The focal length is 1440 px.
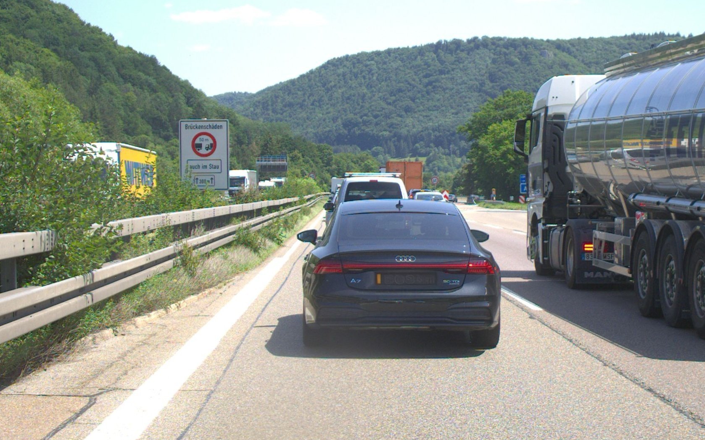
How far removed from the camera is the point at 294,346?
14230mm

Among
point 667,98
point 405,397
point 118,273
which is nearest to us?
point 405,397

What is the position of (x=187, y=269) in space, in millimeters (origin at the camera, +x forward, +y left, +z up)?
(19566, 2241, -674)

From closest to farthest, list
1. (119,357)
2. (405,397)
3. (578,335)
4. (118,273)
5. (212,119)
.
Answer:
(405,397) → (119,357) → (118,273) → (578,335) → (212,119)

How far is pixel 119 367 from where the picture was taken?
40.8 feet

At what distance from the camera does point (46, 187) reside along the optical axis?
1239cm

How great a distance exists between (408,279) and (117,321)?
3.24 meters

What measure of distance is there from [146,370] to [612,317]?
7.33 meters

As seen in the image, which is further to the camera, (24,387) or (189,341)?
(189,341)

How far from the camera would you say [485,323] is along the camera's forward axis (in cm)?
1252

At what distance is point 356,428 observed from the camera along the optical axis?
30.5ft

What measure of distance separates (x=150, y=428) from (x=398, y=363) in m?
3.85

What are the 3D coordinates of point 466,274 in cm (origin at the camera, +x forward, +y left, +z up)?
(1253, -99, -47)

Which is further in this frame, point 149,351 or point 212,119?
point 212,119

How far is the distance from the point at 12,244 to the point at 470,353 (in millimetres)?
4721

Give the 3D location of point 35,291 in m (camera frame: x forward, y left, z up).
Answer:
(12.15, 2.67, -0.59)

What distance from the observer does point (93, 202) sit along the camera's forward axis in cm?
1330

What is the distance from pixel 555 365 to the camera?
12721 millimetres

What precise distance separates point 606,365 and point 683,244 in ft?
12.2

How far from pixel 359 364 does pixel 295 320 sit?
4.17m

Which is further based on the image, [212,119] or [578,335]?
[212,119]

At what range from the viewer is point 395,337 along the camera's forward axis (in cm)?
1260

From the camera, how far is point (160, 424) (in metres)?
9.51
